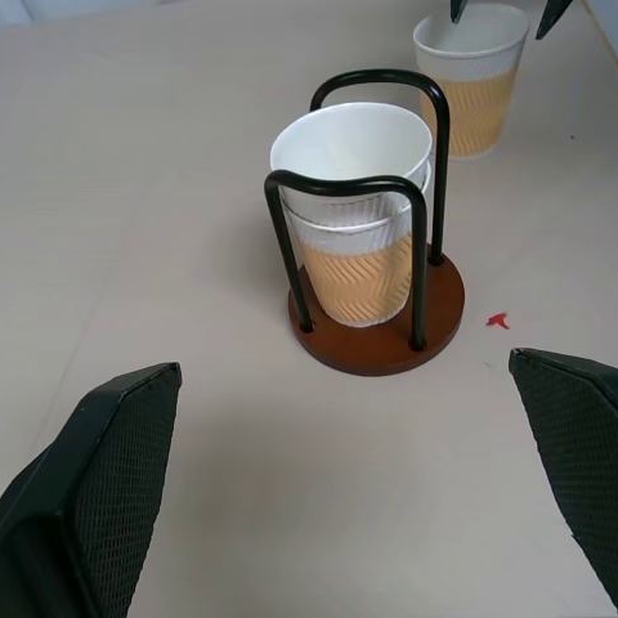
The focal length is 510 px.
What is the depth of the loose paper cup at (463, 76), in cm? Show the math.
Actual span: about 6.4 cm
Edge pixels: (418, 64), (512, 89)
Span in the image = sqrt((512 - 418)^2 + (89 - 64)^2) = 97 px
Depth = focal length * actual span / span in the image = 510 * 6.4 / 97 = 33.6 cm
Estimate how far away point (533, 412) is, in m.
0.096
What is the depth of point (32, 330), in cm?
33.8
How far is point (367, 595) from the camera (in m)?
0.220
